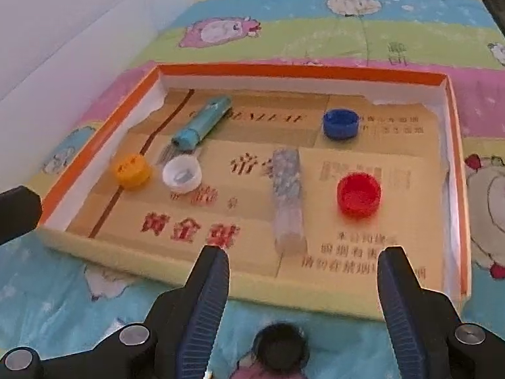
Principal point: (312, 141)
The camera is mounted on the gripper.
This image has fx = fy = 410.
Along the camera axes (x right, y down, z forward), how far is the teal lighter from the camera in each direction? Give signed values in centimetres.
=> (-9.1, -2.5, 34.9)
